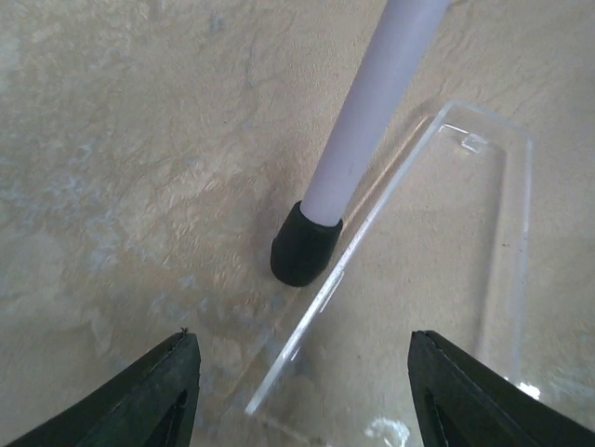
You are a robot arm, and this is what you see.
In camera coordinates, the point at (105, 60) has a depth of fifteen centimetres.
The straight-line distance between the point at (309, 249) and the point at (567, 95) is fifteen centimetres.
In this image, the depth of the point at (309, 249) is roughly eleven centimetres.
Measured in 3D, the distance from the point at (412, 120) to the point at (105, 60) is thirteen centimetres.
